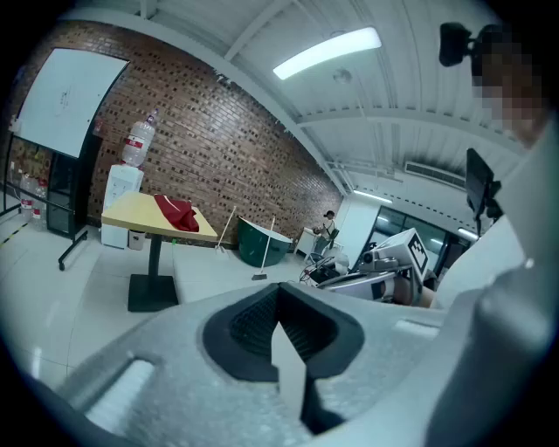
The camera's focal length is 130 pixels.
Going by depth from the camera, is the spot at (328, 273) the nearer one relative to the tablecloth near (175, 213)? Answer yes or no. No.
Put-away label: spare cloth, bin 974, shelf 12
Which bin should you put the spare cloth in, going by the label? Bin 974
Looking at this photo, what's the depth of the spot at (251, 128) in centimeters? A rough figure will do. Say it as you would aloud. One hundred seventy-nine centimetres.
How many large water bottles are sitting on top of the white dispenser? Just one
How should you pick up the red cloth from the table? Pinch a fold and lift gently
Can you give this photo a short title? Workshop with a Brick Wall
